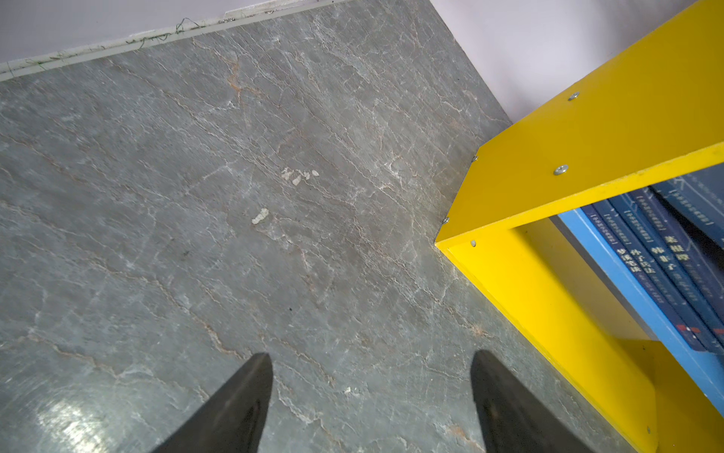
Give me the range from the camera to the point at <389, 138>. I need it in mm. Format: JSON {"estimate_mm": 326}
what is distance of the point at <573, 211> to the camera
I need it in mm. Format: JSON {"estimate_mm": 195}
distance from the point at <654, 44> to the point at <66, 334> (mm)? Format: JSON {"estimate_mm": 495}
